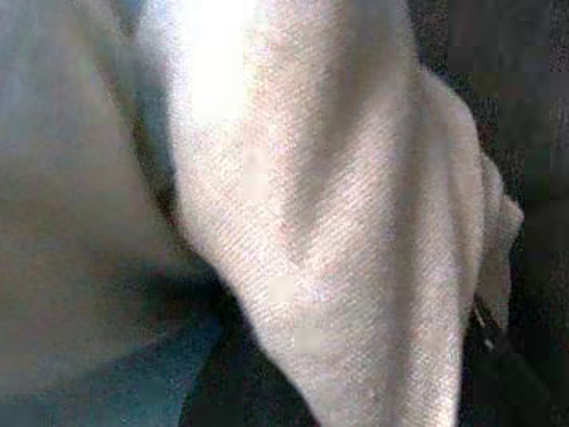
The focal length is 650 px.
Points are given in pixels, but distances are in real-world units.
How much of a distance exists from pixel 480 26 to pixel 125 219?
0.320 feet

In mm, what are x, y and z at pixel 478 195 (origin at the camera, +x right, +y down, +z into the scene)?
(20, -2, 66)

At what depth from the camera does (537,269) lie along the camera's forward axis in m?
0.125

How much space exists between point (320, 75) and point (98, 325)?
36 millimetres

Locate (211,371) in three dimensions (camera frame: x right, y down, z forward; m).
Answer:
(-0.007, 0.016, 0.065)

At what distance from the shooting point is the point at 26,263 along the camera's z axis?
2.39 inches

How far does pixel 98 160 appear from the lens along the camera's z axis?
6.2 cm

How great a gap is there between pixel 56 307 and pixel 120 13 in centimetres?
3.0

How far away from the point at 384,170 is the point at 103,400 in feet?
0.142

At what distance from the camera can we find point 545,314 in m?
0.124

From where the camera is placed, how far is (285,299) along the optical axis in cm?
5.8

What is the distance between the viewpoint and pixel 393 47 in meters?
0.060

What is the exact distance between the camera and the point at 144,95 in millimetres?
64

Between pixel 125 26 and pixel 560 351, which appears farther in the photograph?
pixel 560 351

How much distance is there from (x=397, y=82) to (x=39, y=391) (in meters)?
0.048

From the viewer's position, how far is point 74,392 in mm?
73

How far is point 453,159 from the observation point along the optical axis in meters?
0.064

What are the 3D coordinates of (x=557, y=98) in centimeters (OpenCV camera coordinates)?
(5.1, -2.1, 12.1)

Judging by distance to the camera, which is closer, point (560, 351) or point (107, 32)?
point (107, 32)

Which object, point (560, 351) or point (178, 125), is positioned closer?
point (178, 125)
